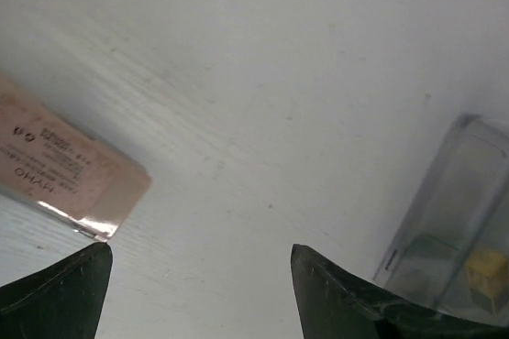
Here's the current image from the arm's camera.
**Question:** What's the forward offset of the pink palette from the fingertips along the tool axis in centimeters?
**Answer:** 4.1 centimetres or so.

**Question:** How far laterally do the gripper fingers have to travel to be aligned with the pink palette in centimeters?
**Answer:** Roughly 8.0 centimetres left.

